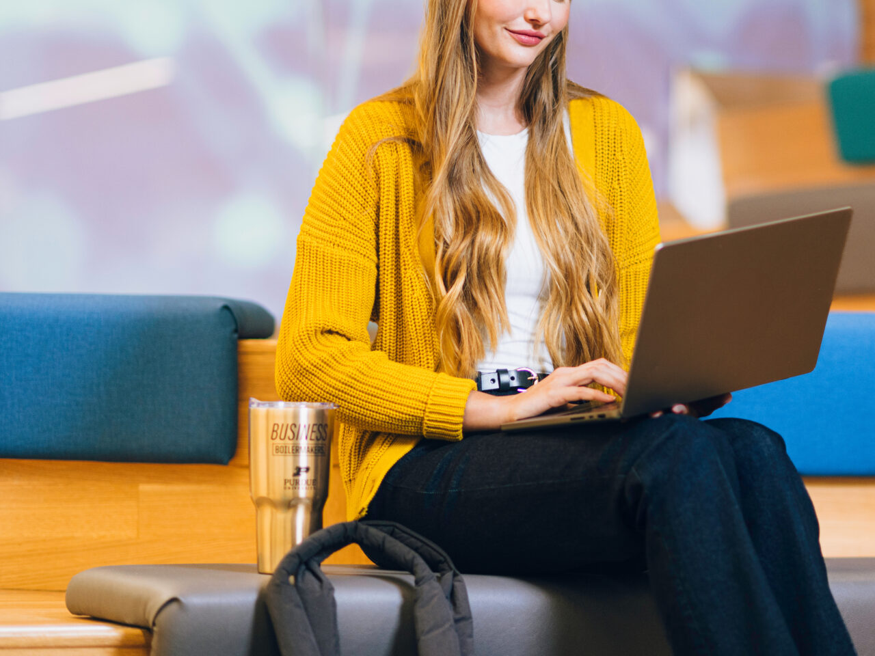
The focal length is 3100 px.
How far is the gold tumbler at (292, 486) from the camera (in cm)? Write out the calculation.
Endpoints: (280, 400), (271, 573)
Real size ≈ 20.5 cm
Size in the image = √((280 − 271)² + (573 − 400)²) = 173 px
Distance from the camera = focal length × real size ÷ size in the image = 3100 × 20.5 ÷ 173 = 367.3 cm
